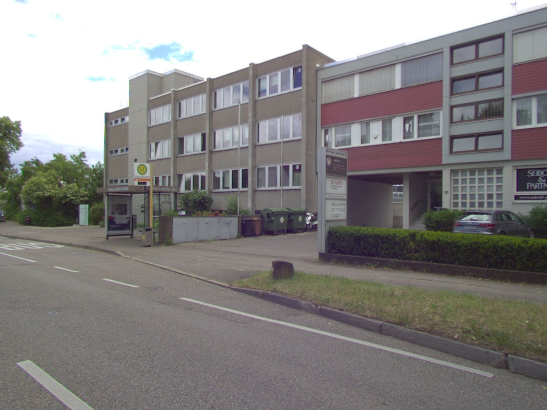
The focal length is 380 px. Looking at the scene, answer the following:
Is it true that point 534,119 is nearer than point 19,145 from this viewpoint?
Yes

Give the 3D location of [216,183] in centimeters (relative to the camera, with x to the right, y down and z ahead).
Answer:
(-477, -177, 3184)

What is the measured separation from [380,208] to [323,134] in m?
9.98

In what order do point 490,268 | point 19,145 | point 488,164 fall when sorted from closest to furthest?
point 490,268
point 488,164
point 19,145

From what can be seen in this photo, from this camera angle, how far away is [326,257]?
10543 mm

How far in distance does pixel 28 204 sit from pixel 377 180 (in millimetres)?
34391

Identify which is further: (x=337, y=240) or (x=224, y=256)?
(x=224, y=256)

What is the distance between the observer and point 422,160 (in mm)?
21111

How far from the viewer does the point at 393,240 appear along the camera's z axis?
984 cm

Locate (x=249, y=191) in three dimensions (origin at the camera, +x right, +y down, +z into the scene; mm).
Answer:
(-1777, -931, 27871)

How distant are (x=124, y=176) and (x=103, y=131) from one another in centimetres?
644

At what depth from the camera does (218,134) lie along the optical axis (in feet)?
105

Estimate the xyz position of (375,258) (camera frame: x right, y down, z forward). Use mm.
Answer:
(2598, 1330, 9833)

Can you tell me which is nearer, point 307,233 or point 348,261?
point 348,261

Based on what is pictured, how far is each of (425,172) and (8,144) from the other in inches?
1997

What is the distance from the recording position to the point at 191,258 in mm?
11652

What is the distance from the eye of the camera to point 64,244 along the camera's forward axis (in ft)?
56.0

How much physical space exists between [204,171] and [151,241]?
2178 centimetres

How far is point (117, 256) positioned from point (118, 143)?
105 feet

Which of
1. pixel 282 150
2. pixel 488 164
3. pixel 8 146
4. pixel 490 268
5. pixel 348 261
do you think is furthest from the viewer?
pixel 8 146

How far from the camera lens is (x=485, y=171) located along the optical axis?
1936cm

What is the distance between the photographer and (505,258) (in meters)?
8.30

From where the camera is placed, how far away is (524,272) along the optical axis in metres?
7.84
